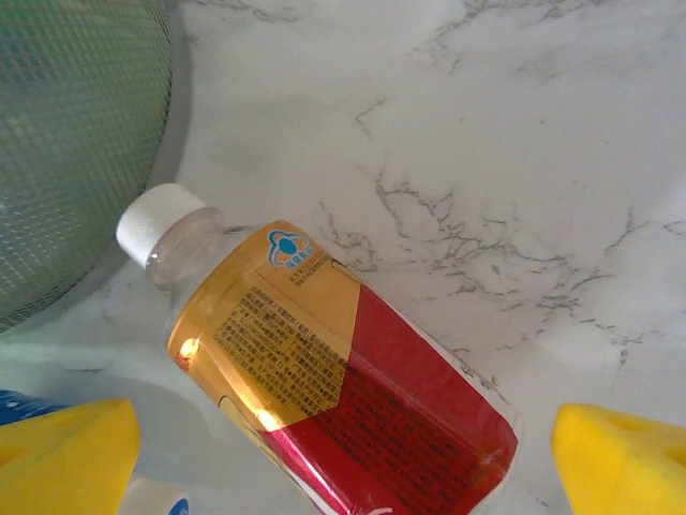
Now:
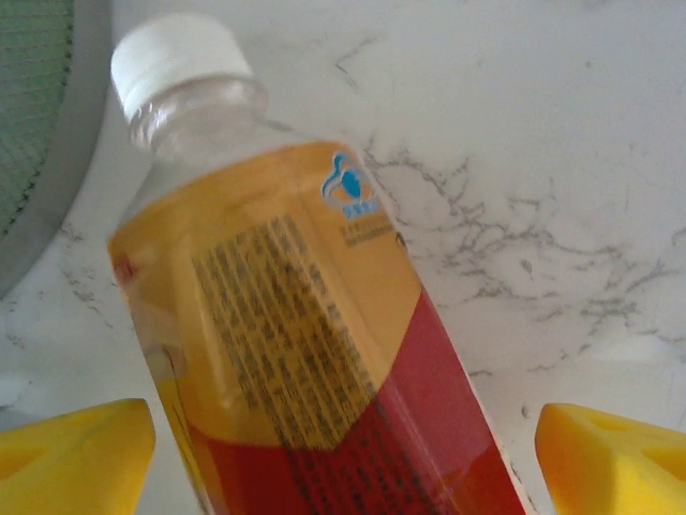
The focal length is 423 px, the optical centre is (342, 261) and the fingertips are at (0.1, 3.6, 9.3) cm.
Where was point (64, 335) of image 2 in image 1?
[145, 316]
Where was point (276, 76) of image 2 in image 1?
[310, 127]
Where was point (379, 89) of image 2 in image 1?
[387, 137]
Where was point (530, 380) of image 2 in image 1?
[498, 356]
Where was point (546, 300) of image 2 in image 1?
[510, 296]
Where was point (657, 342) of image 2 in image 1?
[595, 329]
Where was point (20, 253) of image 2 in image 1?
[114, 258]
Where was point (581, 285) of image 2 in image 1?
[537, 285]
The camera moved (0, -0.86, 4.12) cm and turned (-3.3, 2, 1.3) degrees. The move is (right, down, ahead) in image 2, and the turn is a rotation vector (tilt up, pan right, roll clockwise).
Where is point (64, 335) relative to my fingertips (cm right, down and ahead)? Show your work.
Same point in image 1: (145, 316)
Lens distortion: small
Corrected for the turn = (145, 316) rotated by (3.3, -2, -1.3) degrees = (129, 297)
Shift in x = 129 − 64 = 65 px
Pixels from centre = 129 − 342 = -213 px
Depth = (focal length × move right − pixels from centre × move ahead) / shift = (423 × 0 − (-213) × 4.12) / 65 = (0 − (-877.56)) / 65 = 877.56 / 65 = 13.5 cm
Right of the camera = (x − centre x) × depth / focal length = (64 − 342) × 13.5 / 423 = -8.9 cm
Down from the camera = (y − centre y) × depth / focal length = (335 − 261) × 13.5 / 423 = 2.4 cm
From the fingertips = (right, down, depth) − fingertips = (-8.9, 2.4, 13.5) − (0.1, 3.6, 9.3) = (-9.0, -1.2, 4.2) cm
Would closing now pinch that exact spot? no
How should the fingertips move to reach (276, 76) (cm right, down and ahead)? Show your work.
Same point in image 1: (310, 127)
Lens distortion: small
Corrected for the turn = (310, 127) rotated by (3.3, -2, -1.3) degrees = (291, 100)
Shift in y = 100 − 76 = 24 px
Pixels from centre = 100 − 261 = -161 px
Depth = (focal length × move down − pixels from centre × move ahead) / shift = (423 × (-0.86) − (-161) × 4.12) / 24 = (-363.78 − (-663.32)) / 24 = 299.54 / 24 = 12.5 cm
Right of the camera = (x − centre x) × depth / focal length = (276 − 342) × 12.5 / 423 = -2.0 cm
Down from the camera = (y − centre y) × depth / focal length = (76 − 261) × 12.5 / 423 = -5.5 cm
From the fingertips = (right, down, depth) − fingertips = (-2.0, -5.5, 12.5) − (0.1, 3.6, 9.3) = (-2.1, -9.1, 3.2) cm
Would closing now pinch that exact spot? no
